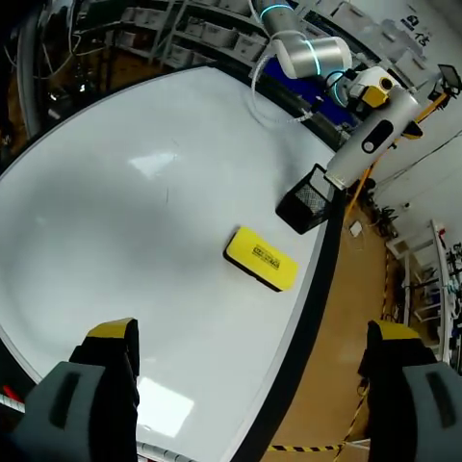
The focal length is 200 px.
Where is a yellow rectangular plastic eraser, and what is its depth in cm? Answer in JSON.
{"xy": [249, 252], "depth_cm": 28.2}
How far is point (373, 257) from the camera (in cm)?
192.9
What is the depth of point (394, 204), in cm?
232.9
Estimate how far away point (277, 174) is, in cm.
42.2
